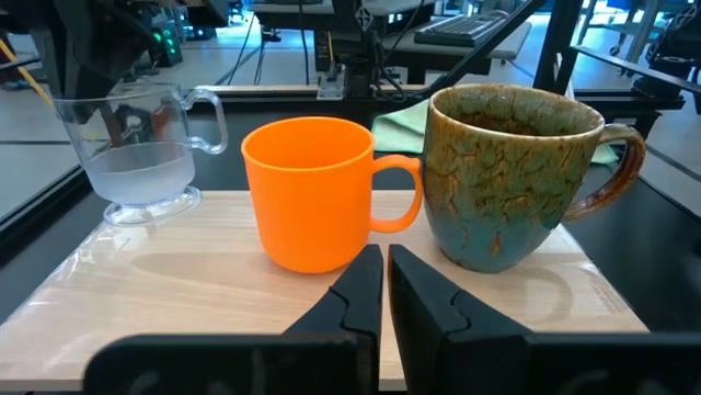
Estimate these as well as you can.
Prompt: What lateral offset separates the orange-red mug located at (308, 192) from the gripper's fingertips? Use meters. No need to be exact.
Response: Approximately 0.04 m left.

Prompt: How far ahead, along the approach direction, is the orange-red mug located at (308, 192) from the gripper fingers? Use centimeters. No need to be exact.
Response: That'd be 9 cm.

